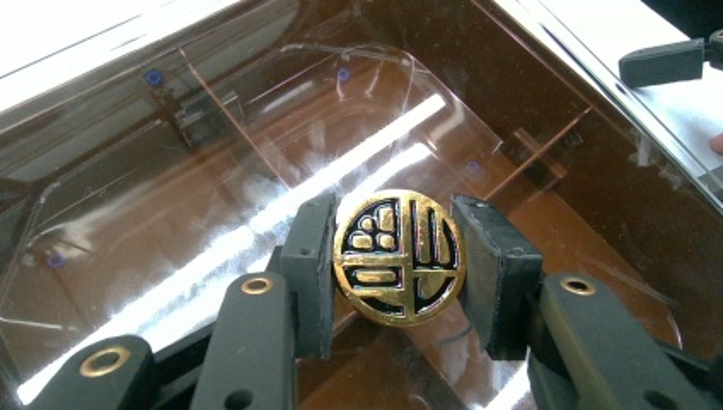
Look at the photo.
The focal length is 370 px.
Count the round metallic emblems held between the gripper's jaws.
There is one round emblem between the jaws.

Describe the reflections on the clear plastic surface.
Bright, streaky white glare.

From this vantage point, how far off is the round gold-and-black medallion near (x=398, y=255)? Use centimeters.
~8.9 cm

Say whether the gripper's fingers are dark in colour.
Yes, they're dark grey or black.

